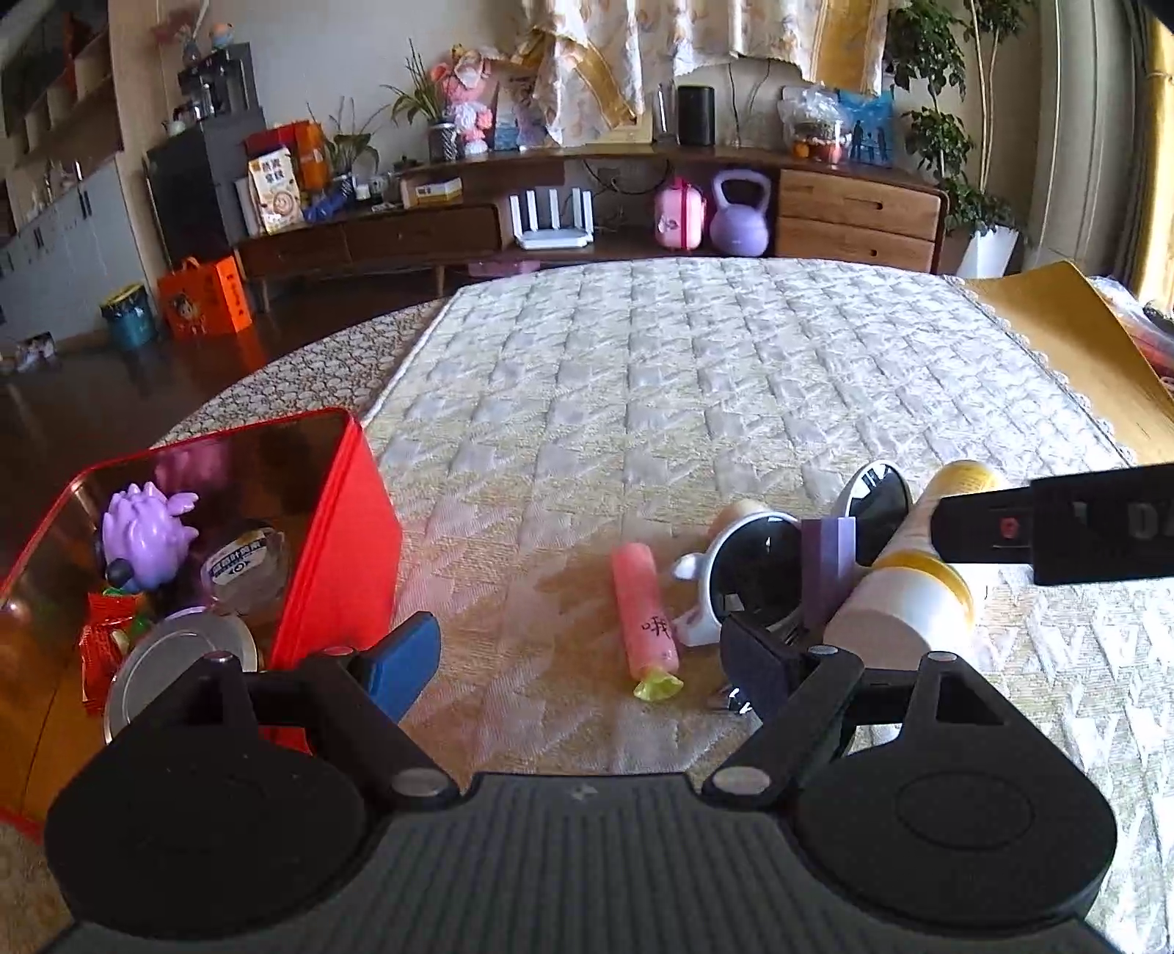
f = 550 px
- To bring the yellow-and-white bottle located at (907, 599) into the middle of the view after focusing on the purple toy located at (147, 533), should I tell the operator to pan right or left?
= right
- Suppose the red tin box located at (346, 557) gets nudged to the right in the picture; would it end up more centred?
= yes
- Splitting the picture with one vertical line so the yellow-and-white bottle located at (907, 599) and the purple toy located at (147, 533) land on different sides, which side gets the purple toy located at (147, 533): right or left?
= left
